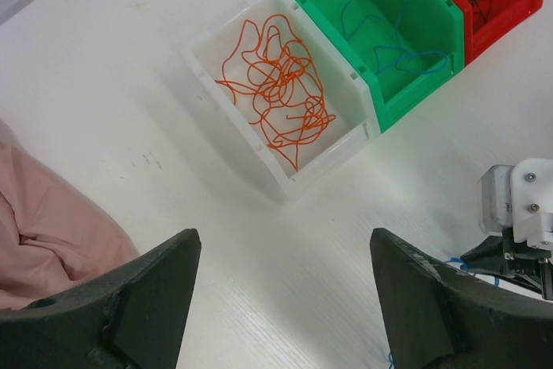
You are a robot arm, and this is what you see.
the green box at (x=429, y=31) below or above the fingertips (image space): above
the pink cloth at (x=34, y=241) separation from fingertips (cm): 31.8
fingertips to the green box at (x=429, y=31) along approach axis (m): 0.283
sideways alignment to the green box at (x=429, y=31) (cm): 15.5 to the right
